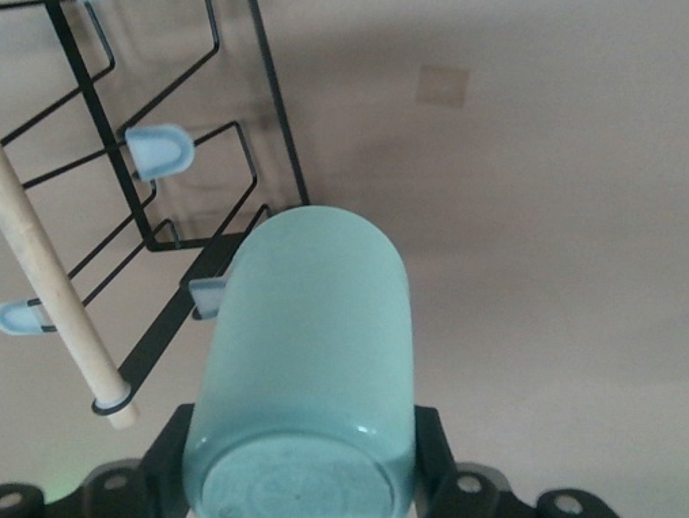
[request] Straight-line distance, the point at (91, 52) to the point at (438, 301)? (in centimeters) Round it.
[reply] It's about 30 centimetres.
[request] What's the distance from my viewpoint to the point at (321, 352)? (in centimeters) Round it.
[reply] Approximately 13 centimetres.
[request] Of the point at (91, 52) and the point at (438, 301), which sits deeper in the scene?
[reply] The point at (438, 301), I'd say.
